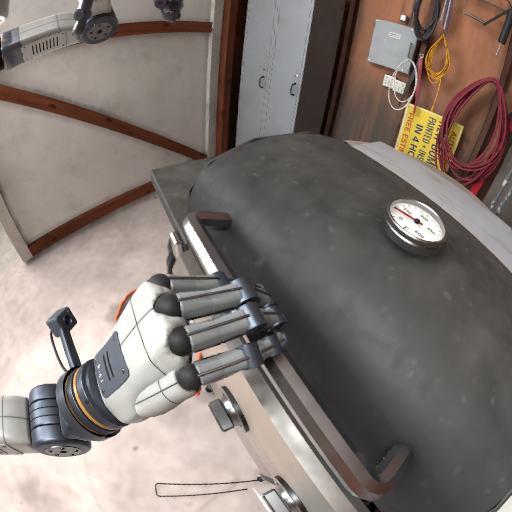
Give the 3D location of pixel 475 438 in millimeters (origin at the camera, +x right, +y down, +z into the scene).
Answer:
(168, 140, 114)

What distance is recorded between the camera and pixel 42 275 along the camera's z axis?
53.02 inches

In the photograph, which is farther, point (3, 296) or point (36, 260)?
point (36, 260)

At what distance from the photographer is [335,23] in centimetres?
136.5

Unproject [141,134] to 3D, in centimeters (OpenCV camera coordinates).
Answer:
(-83.8, -88.9, 165.1)

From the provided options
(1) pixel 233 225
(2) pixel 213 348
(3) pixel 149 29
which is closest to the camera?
(1) pixel 233 225

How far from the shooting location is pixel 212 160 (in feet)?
1.197

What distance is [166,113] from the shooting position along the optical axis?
1.734 metres

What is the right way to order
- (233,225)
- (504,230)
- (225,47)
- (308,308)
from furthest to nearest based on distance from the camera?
1. (225,47)
2. (504,230)
3. (233,225)
4. (308,308)

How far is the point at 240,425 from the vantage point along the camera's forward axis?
0.337m

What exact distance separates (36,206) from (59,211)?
0.190m

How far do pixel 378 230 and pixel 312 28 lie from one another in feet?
6.023

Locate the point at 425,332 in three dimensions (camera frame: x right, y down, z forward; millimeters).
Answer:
(137, 62, 175)

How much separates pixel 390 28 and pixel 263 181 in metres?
2.026

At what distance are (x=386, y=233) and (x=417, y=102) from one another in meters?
2.022

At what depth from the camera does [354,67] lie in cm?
165.6

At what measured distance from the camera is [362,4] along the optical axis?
125.4cm

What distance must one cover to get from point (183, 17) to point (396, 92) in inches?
65.97

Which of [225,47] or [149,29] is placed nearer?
[149,29]

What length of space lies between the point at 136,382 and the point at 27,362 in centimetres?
149.6

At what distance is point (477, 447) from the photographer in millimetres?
110

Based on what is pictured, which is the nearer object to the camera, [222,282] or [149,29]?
[222,282]

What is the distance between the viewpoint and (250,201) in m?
0.301
